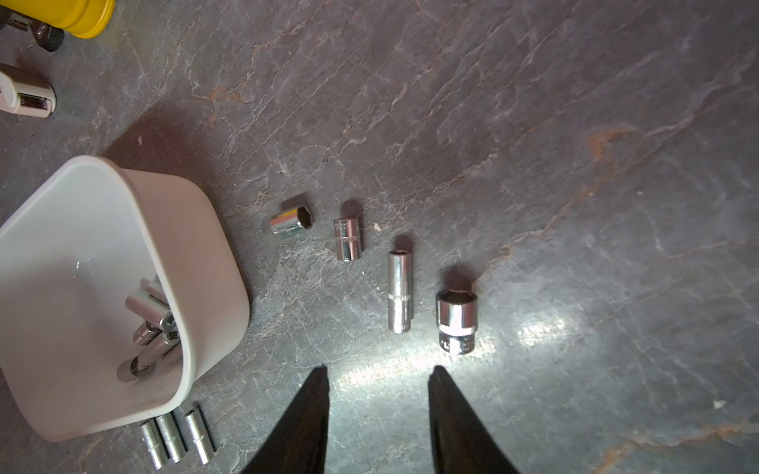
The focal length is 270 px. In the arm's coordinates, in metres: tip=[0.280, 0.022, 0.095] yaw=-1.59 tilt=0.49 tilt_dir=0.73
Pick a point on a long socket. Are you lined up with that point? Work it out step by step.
Long socket: at (399, 257)
Where the gripper would land: (420, 300)
Offset right in the picture ≈ -0.012 m
Offset up in the picture ≈ 0.029 m
Picture right, in the arm's axes = (cos(yaw), sin(yaw)) = (cos(-1.59), sin(-1.59)) = (-0.019, -1.000)
Picture up, in the arm's axes = (-sin(yaw), cos(yaw)) = (1.000, -0.019)
Move = offset right · picture right + offset up · picture up = -0.012 · (-0.019, -1.000) + 0.029 · (1.000, -0.019) = (0.029, 0.011) m
New position = tip + move = (0.280, 0.022) + (0.029, 0.011) = (0.309, 0.033) m
Length of the move = √(0.029² + 0.011²) = 0.031 m
Lined up (within 0.02 m)? 0.031 ≥ 0.02, so no
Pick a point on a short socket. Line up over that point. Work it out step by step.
Short socket: at (457, 301)
Where the gripper would land: (420, 300)
Offset right in the picture ≈ 0.024 m
Offset up in the picture ≈ 0.008 m
Picture right, in the arm's axes = (cos(yaw), sin(yaw)) = (cos(-1.59), sin(-1.59)) = (-0.019, -1.000)
Picture up, in the arm's axes = (-sin(yaw), cos(yaw)) = (1.000, -0.019)
Move = offset right · picture right + offset up · picture up = 0.024 · (-0.019, -1.000) + 0.008 · (1.000, -0.019) = (0.008, -0.024) m
New position = tip + move = (0.280, 0.022) + (0.008, -0.024) = (0.288, -0.002) m
Length of the move = √(0.008² + (-0.024)²) = 0.025 m
Lined up already (within 0.02 m)? 0.025 ≥ 0.02, so no
